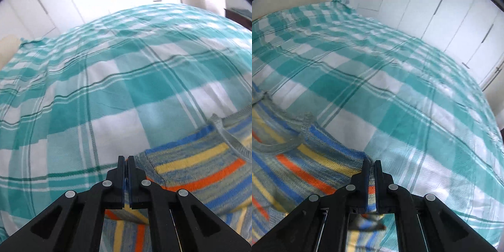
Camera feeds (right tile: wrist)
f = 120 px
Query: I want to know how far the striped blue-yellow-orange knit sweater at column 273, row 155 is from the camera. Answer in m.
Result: 0.130
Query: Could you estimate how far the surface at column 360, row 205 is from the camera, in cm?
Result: 6.3
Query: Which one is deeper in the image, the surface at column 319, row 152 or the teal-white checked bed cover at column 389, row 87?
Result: teal-white checked bed cover at column 389, row 87
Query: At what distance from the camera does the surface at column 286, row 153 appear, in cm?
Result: 14.0
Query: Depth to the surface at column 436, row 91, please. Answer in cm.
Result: 35.4
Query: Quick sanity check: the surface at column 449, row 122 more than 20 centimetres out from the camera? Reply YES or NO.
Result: YES
